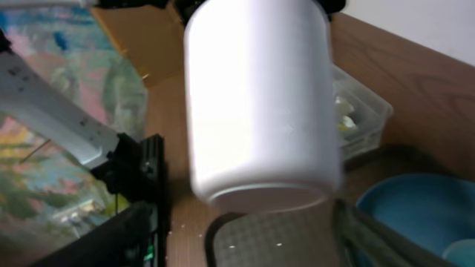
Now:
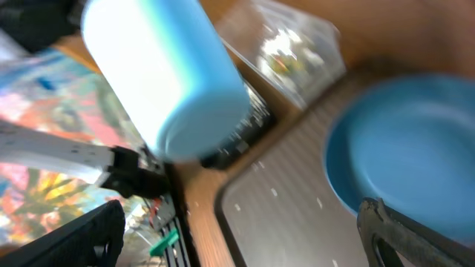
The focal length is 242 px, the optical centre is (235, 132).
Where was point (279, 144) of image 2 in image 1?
hidden
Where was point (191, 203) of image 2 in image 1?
[177, 224]
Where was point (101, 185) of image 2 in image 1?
[91, 169]
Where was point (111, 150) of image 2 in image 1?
[118, 136]
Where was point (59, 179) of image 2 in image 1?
[18, 139]
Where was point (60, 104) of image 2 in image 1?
[64, 66]
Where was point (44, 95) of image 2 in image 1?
[53, 51]
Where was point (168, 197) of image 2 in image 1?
[154, 208]
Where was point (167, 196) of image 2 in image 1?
[153, 206]
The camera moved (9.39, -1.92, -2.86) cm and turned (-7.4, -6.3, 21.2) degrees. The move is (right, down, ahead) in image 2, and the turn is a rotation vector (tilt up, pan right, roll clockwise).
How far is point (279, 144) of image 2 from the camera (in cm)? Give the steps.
In image 1: hidden, so can't triangulate
Estimated depth ≈ 45.3 cm
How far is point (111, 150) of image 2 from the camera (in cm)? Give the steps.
In image 1: (118, 136)
Lens distortion: small
With the camera's turn undone = (118, 136) rotated by (7.4, 6.3, -21.2) degrees = (152, 141)
Parallax in x = 152 - 111 = 41 px
Pixels from centre = 152 - 235 = -83 px
Depth = (focal length * move right - pixels from centre * move ahead) / parallax = (242 * 9.39 - (-83) * (-2.86)) / 41 = (2272.38 - 237.38) / 41 = 2035 / 41 = 49.6 cm
